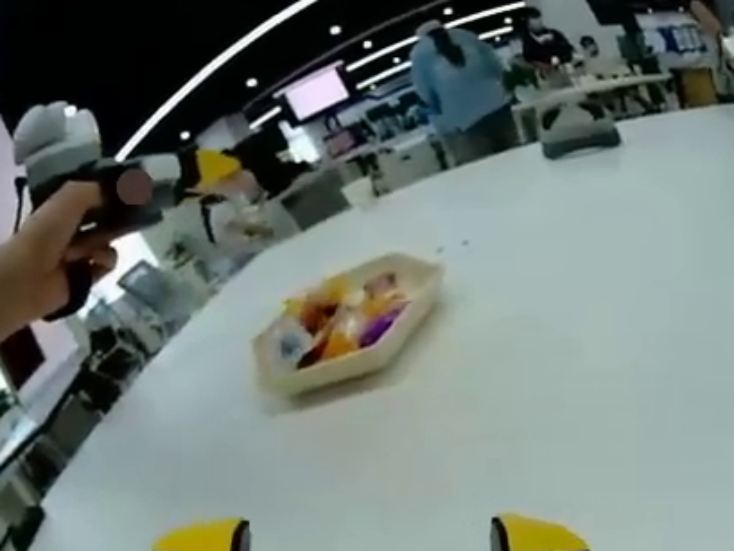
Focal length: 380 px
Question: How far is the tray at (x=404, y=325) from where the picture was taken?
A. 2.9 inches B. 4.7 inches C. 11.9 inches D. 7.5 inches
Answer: C. 11.9 inches

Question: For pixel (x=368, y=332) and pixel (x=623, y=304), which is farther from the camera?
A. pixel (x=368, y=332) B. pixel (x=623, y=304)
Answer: A. pixel (x=368, y=332)

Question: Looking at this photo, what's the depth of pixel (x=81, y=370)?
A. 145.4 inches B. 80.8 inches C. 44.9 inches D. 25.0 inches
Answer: D. 25.0 inches

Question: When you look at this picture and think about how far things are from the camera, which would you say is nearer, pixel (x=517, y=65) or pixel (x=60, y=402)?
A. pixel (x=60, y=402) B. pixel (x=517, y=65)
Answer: A. pixel (x=60, y=402)

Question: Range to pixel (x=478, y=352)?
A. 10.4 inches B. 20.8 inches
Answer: A. 10.4 inches

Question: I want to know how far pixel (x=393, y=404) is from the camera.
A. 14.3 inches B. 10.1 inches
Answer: B. 10.1 inches

